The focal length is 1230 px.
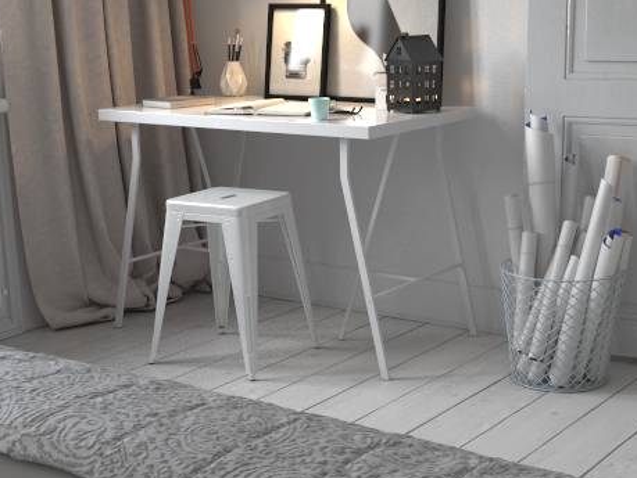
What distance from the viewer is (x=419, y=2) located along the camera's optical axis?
4.12 meters

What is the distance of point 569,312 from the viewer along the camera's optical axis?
11.8 ft

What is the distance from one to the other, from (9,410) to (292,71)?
9.24 ft

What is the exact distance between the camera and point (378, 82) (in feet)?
13.9

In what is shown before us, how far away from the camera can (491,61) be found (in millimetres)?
4068

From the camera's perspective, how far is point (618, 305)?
11.8 feet

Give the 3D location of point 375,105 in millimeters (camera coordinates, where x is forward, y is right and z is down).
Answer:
(4167, 192, -445)

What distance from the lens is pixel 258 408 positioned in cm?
178

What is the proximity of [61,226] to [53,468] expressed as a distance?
109 inches

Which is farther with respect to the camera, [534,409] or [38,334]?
[38,334]

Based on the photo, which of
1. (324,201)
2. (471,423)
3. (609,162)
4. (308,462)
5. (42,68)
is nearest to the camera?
(308,462)

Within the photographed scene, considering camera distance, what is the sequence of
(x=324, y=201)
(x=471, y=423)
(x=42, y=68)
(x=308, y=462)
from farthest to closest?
1. (x=324, y=201)
2. (x=42, y=68)
3. (x=471, y=423)
4. (x=308, y=462)

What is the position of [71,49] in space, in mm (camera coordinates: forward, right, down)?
(4239, -832, -638)

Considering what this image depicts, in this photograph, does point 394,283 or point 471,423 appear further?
point 394,283

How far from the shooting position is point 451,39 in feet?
13.6

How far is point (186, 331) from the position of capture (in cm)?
433

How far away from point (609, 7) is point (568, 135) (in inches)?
15.7

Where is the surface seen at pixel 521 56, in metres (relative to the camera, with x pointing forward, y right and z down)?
(4.01, 0.66, -0.59)

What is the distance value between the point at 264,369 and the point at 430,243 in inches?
32.3

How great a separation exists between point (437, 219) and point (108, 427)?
2750mm

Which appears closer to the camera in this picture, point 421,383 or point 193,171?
point 421,383

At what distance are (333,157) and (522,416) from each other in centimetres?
145

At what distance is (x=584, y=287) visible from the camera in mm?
3495
